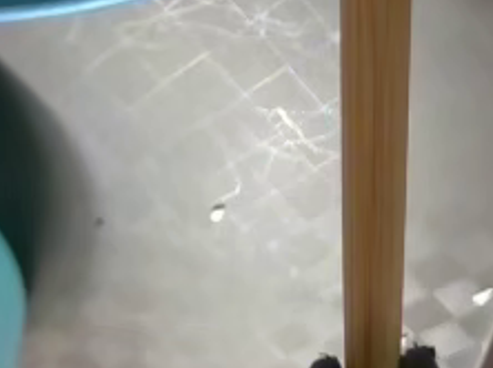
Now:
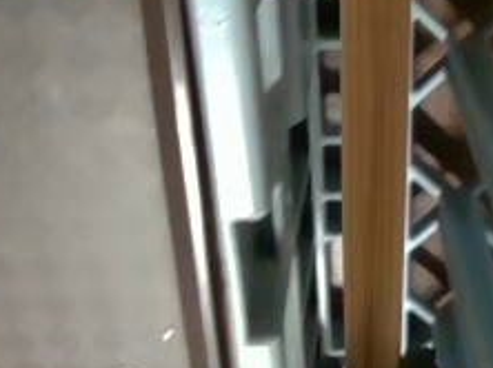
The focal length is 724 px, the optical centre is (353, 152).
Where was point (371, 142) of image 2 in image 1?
moved
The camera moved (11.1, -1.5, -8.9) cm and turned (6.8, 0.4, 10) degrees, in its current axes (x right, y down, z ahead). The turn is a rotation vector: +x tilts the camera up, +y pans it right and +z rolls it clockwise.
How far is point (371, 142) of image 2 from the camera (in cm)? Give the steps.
Same point in image 1: it moved, so can't triangulate
Estimated depth: about 8.0 cm
